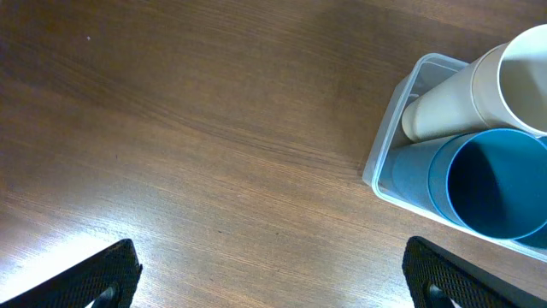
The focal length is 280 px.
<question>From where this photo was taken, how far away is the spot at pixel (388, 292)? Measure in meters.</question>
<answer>0.425 meters</answer>
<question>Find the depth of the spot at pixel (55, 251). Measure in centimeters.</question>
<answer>45.9 centimeters</answer>
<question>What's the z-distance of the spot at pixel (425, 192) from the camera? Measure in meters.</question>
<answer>0.262 meters</answer>
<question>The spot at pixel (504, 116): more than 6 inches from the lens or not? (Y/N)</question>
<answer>Y</answer>
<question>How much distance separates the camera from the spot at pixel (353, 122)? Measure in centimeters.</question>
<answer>43.0 centimeters</answer>
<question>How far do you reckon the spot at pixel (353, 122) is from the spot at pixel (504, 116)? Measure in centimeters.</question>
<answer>22.4 centimeters</answer>
